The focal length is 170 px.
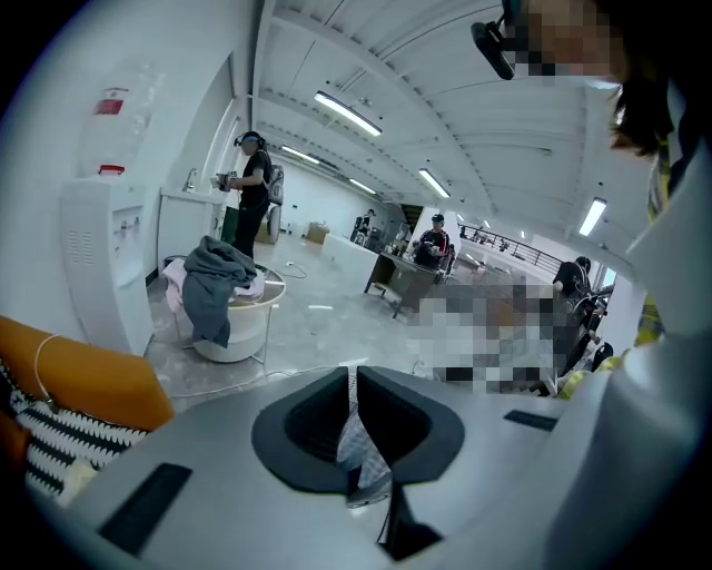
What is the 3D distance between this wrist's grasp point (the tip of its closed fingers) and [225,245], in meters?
0.754

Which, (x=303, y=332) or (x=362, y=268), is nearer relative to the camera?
(x=303, y=332)

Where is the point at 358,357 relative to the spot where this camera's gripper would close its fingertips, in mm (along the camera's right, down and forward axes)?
(63, 495, 1108)

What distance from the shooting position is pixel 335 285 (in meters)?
2.465

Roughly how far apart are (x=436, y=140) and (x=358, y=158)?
2289 mm

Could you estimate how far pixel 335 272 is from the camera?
3103mm

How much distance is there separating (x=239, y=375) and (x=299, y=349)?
43.2cm

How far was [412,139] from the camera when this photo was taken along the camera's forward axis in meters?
2.288

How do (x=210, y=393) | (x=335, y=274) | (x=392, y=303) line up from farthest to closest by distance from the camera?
(x=335, y=274)
(x=392, y=303)
(x=210, y=393)

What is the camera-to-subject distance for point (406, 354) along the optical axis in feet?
4.817

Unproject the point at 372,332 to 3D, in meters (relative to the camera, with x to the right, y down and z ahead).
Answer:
(0.226, 0.462, 1.631)

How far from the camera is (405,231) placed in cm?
454.3

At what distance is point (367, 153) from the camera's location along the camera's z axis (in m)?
3.107

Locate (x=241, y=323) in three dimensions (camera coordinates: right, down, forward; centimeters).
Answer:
(-52.9, 18.4, 73.4)

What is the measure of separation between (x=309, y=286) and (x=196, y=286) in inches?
63.90

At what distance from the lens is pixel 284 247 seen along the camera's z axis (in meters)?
3.462

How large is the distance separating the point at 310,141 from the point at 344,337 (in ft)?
15.829

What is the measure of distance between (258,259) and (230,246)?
6.248 feet

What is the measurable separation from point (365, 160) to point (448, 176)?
82.81 inches

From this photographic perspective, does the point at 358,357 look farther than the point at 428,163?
No

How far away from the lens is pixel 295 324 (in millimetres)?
1305

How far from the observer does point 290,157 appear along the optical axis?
164.54 inches

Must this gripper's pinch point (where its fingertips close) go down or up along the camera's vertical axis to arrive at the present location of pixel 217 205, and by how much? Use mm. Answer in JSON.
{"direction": "up", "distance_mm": 791}

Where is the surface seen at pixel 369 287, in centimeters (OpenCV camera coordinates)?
(33.0, 2.6, 269.6)

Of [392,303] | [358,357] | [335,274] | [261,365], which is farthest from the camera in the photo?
[335,274]

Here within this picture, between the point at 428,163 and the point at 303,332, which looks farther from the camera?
the point at 428,163

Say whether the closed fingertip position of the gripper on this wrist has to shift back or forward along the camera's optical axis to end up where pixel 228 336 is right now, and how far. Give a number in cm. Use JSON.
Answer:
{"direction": "forward", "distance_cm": 45.5}
